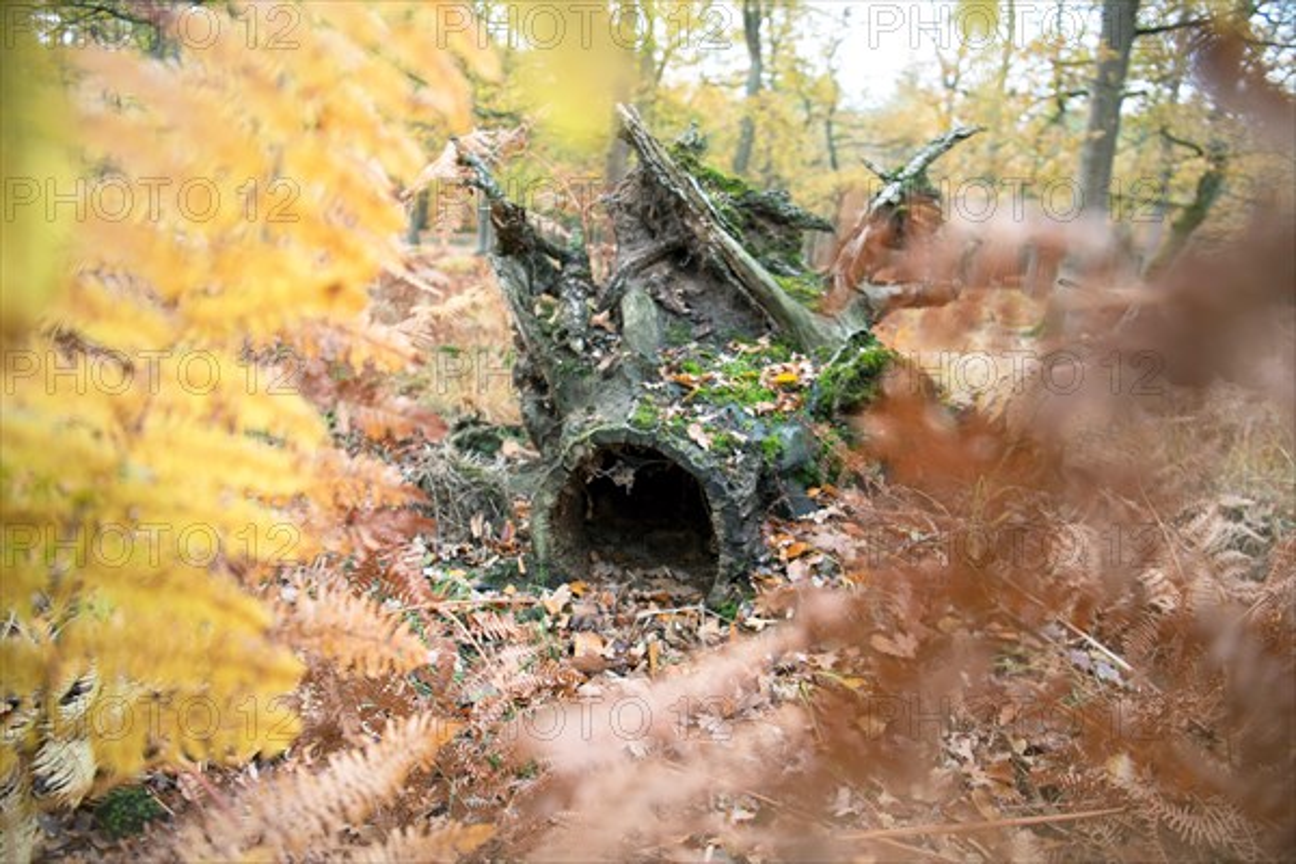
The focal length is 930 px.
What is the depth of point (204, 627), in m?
1.669
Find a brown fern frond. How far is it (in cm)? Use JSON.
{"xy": [346, 629], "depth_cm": 182.4}
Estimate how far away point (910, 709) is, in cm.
177.7
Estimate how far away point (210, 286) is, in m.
1.545
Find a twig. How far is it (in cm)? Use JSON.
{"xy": [979, 826], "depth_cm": 181.3}
